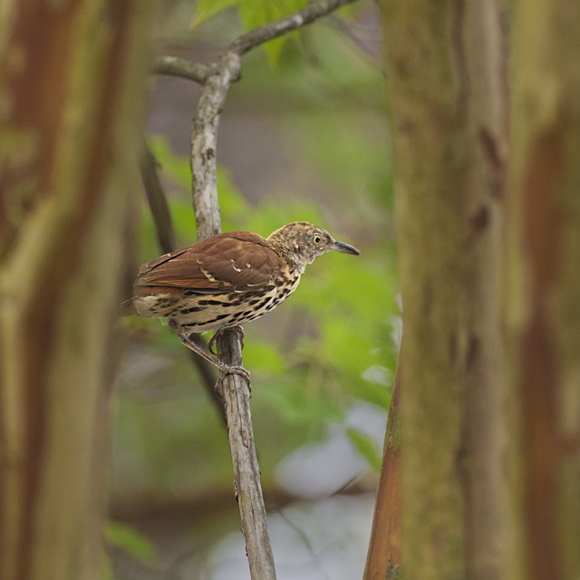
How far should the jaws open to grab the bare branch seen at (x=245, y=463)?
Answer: 1.3cm.
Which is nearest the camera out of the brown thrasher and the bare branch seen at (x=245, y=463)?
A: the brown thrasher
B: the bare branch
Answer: B
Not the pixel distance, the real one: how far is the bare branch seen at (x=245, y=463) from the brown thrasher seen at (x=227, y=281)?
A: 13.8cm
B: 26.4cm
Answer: B
